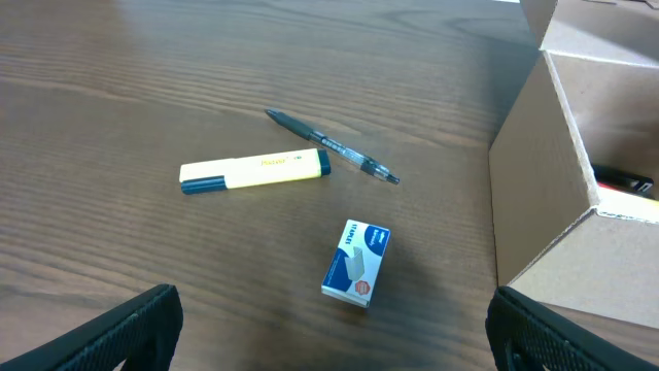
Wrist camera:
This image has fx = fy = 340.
What's the span of the highlighter along its longest direction in cm? Roughly 11.6 cm
Determine the physical width of the highlighter. Give it in cm. Roughly 2.2 cm
how far apart the pen near (369, 165) and the highlighter near (296, 165)
Give it in cm. Roughly 6.1 cm
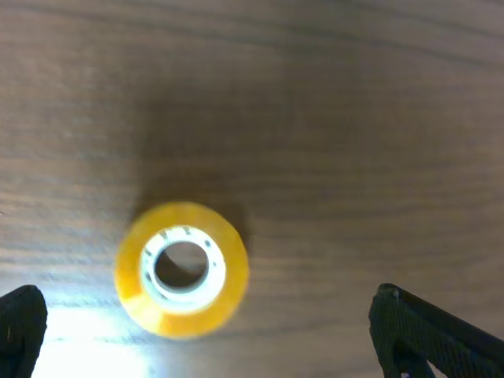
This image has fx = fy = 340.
Determine the physical width of the yellow tape roll. Give it in cm. Roughly 5.5 cm
